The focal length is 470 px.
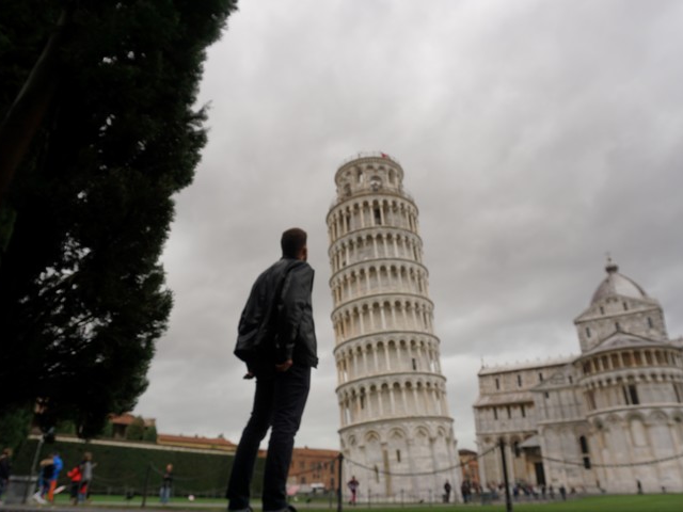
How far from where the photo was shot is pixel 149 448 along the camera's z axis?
35.3 metres

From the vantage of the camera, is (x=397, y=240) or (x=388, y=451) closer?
(x=388, y=451)

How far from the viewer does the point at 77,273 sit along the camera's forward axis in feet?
22.5

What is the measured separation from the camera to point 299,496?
132ft

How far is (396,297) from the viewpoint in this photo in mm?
44292

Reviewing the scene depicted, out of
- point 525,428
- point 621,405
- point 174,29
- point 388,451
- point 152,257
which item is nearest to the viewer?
point 174,29

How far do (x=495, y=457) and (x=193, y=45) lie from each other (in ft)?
244

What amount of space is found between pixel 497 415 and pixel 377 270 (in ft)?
130

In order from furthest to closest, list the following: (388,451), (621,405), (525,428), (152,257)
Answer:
(525,428), (621,405), (388,451), (152,257)

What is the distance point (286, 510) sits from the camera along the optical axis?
371cm

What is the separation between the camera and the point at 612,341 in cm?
5009

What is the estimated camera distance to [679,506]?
18.2m

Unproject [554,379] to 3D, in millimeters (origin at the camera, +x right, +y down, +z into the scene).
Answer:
(27463, 15902, 59359)

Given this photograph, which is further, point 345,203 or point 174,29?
point 345,203

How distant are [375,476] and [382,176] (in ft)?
98.9

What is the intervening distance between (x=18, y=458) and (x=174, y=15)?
99.7 feet

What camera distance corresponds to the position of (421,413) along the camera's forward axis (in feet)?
133

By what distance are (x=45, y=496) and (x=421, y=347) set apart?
32452 mm

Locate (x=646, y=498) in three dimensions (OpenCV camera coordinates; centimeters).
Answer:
(2010, 1602, 3023)

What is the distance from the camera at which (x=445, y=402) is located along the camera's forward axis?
43.2 metres

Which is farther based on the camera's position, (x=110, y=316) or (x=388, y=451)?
(x=388, y=451)

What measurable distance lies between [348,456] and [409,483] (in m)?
6.64

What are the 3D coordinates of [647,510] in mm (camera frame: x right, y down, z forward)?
(11312, 9415, 16951)
